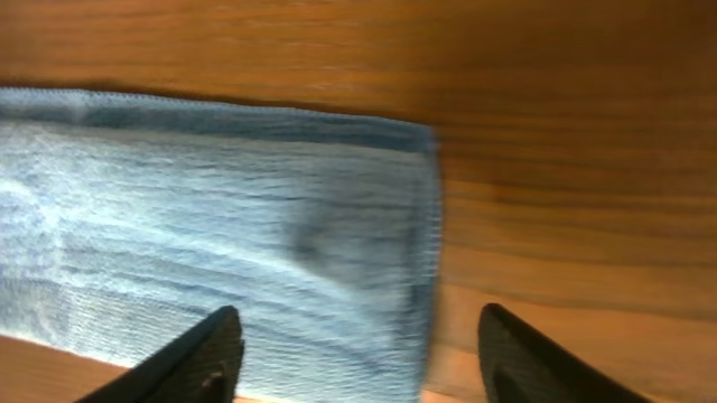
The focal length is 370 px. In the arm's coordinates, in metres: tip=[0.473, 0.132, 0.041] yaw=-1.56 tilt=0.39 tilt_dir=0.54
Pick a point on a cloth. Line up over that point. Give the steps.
Cloth: at (187, 206)
Spot straight below the gripper: (377, 285)
Error right in the picture ≈ -0.076 m
Error up in the picture ≈ 0.027 m
Picture right, in the arm's axes = (cos(yaw), sin(yaw)) = (cos(-1.56), sin(-1.56)) = (0.011, -1.000)
Picture up, in the arm's axes = (-sin(yaw), cos(yaw)) = (1.000, 0.011)
Move = error right × picture right + error up × picture up = -0.076 × (0.011, -1.000) + 0.027 × (1.000, 0.011) = (0.026, 0.076) m
New position = tip + move = (0.473, 0.132) + (0.026, 0.076) = (0.499, 0.208) m
Distance to move = √(0.026² + 0.076²) = 0.080 m
Lined up before moving (within 0.02 m)? 0.080 ≥ 0.02, so no
